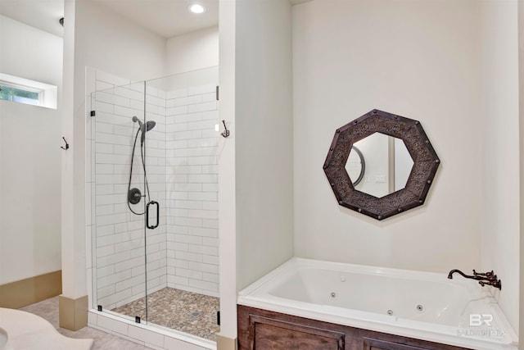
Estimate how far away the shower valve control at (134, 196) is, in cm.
276.8
